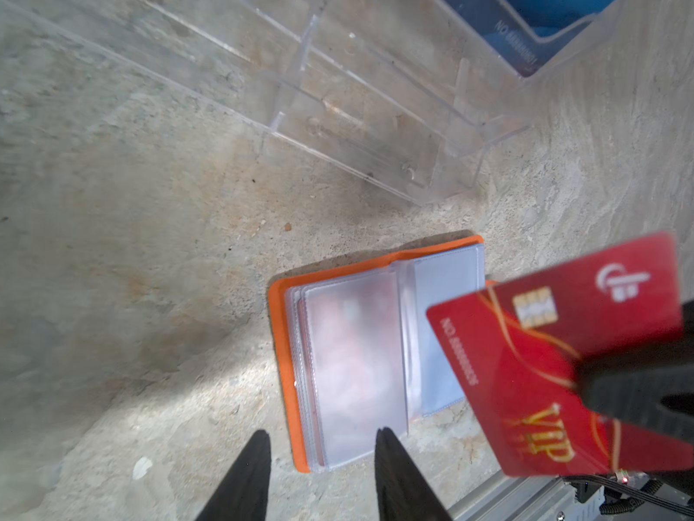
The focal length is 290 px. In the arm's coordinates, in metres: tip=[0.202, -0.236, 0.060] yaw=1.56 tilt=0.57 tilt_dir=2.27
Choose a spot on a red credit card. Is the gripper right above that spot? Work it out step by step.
Red credit card: at (517, 333)
Spot straight below the gripper: (267, 374)
Offset right in the picture: about 0.051 m
Offset up in the picture: about 0.036 m
Picture right, in the arm's axes = (cos(yaw), sin(yaw)) = (cos(1.56), sin(1.56)) = (0.011, 1.000)
Picture up, in the arm's axes = (-sin(yaw), cos(yaw)) = (-1.000, 0.011)
Move = offset right * picture right + offset up * picture up = 0.051 * (0.011, 1.000) + 0.036 * (-1.000, 0.011) = (-0.035, 0.051) m
New position = tip + move = (0.202, -0.236) + (-0.035, 0.051) = (0.167, -0.185) m
Distance to move = sqrt((-0.035)^2 + 0.051^2) = 0.062 m
Lined up (within 0.02 m)? 0.062 >= 0.02, so no
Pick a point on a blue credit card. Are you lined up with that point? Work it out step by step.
Blue credit card: at (528, 29)
Spot straight below the gripper: (267, 374)
Offset right in the picture: about 0.088 m
Offset up in the picture: about 0.137 m
Picture right, in the arm's axes = (cos(yaw), sin(yaw)) = (cos(1.56), sin(1.56)) = (0.011, 1.000)
Picture up, in the arm's axes = (-sin(yaw), cos(yaw)) = (-1.000, 0.011)
Move = offset right * picture right + offset up * picture up = 0.088 * (0.011, 1.000) + 0.137 * (-1.000, 0.011) = (-0.136, 0.090) m
New position = tip + move = (0.202, -0.236) + (-0.136, 0.090) = (0.066, -0.146) m
Distance to move = sqrt((-0.136)^2 + 0.090^2) = 0.163 m
Lined up (within 0.02 m)? 0.163 >= 0.02, so no
